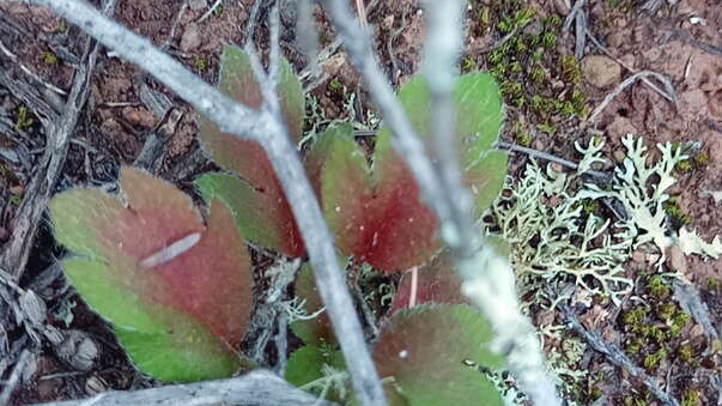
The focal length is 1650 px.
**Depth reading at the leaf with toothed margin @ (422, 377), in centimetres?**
approximately 27.8 cm

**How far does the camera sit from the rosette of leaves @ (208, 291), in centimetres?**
approximately 28.7 cm

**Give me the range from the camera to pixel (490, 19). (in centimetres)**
approximately 31.9 cm

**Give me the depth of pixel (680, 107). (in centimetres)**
approximately 31.9 cm

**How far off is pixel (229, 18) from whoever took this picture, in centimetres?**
approximately 31.4 cm

